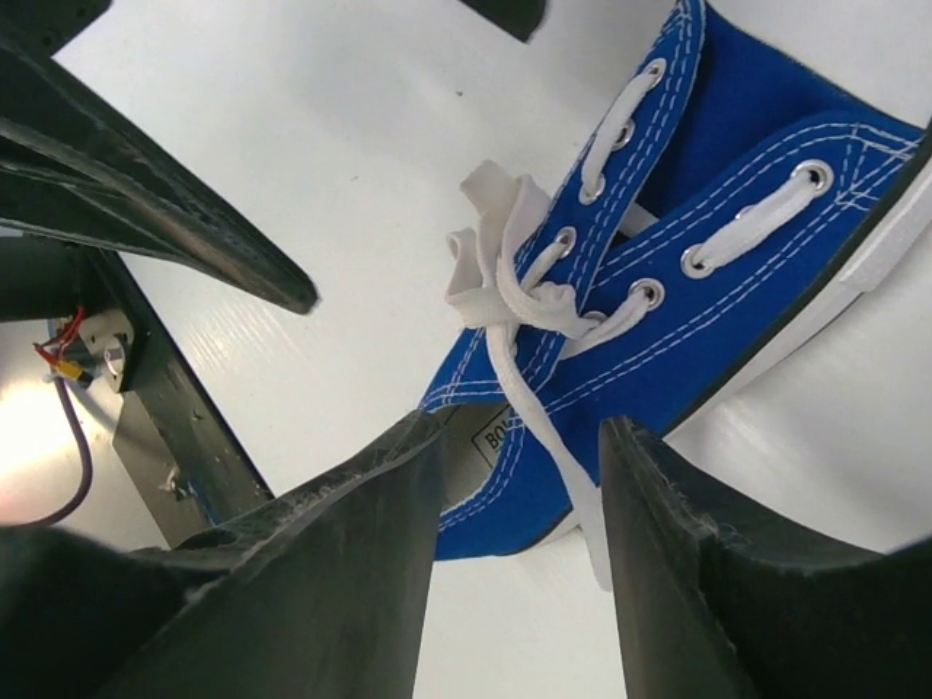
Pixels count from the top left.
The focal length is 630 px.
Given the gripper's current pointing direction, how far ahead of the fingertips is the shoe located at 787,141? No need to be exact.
0.05 meters.

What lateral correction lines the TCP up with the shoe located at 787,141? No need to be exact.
Right 0.06 meters.

